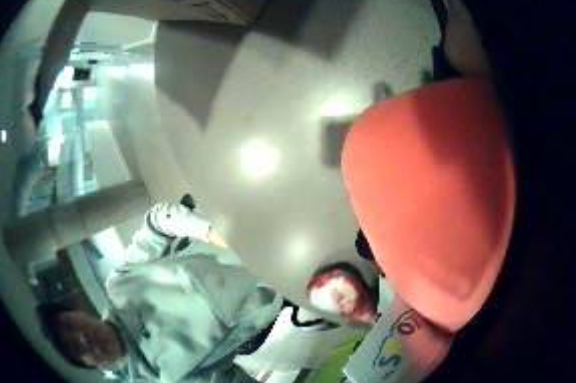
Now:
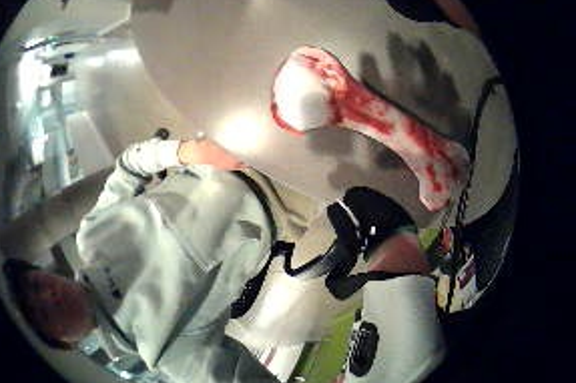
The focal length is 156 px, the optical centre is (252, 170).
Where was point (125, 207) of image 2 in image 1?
[156, 268]
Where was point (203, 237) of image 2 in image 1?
[228, 301]
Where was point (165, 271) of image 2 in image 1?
[193, 323]
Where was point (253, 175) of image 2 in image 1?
hidden
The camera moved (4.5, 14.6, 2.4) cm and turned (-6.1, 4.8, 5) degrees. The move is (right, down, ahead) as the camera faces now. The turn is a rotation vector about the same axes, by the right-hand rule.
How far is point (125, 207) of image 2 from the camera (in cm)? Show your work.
In image 1: (156, 268)
Lens distortion: too large to triangulate
Estimated depth ≈ 30.2 cm
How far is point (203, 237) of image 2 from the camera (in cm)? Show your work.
In image 1: (228, 301)
Lens distortion: too large to triangulate
Estimated depth ≈ 30.8 cm
